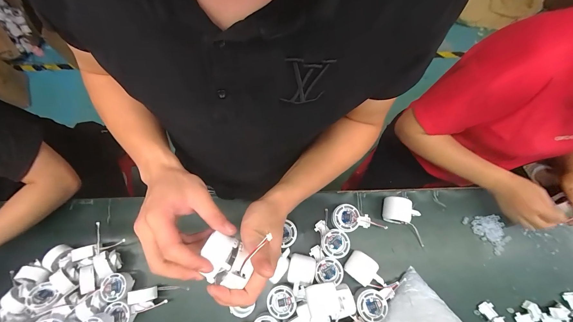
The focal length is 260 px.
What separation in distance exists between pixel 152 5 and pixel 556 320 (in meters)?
0.851

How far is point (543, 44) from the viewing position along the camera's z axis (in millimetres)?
452

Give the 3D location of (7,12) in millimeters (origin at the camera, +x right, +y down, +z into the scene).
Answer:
(-1857, -993, 1699)

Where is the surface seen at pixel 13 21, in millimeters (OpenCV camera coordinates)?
(-1821, -931, 1703)

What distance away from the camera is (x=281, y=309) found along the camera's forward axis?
0.504m

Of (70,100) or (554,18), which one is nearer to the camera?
(554,18)

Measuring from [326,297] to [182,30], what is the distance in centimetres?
48.0

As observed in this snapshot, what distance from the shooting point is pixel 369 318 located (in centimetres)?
49.1

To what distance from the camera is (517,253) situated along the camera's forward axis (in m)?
0.573

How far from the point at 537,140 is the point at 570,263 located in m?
0.290

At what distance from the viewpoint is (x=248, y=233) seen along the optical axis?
0.892 ft

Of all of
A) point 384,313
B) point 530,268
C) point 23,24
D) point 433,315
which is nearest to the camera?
point 433,315

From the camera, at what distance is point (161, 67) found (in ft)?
0.775

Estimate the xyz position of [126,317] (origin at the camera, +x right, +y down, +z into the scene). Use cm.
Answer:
(-32.8, 32.2, 52.5)

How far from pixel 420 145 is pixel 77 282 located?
82.1 cm

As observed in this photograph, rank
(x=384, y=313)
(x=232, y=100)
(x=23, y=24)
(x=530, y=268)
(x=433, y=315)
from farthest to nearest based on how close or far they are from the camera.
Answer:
(x=23, y=24), (x=530, y=268), (x=384, y=313), (x=433, y=315), (x=232, y=100)

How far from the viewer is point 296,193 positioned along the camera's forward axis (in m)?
0.335

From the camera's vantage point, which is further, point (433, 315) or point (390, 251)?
point (390, 251)

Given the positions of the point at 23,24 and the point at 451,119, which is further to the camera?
the point at 23,24

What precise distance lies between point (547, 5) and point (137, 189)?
2563mm

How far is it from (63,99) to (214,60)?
225.9 cm

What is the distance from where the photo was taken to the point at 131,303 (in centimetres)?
52.2

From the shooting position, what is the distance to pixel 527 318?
0.524 metres
